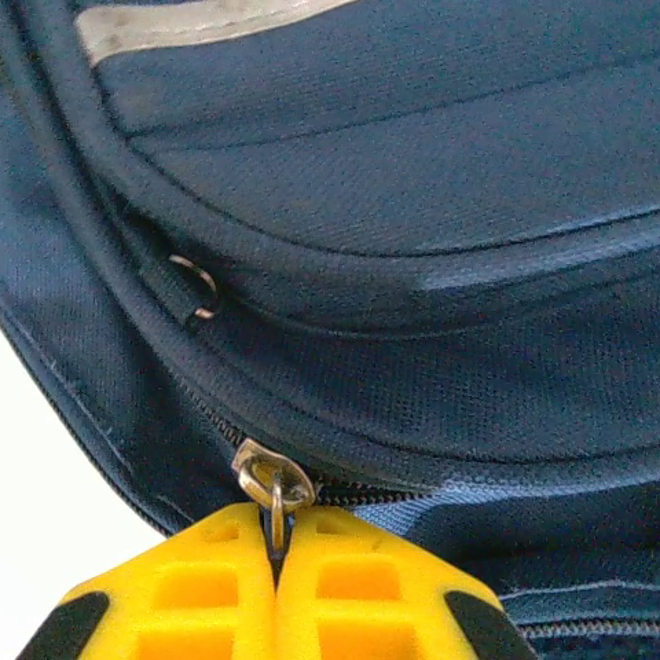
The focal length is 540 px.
How far should the end effector advance along its axis to be level with the metal zipper slider in cm?
1.3 centimetres

To center the metal zipper slider on the gripper's axis, what sideways and vertical motion is required in cm?
right by 0.1 centimetres, up by 0.2 centimetres

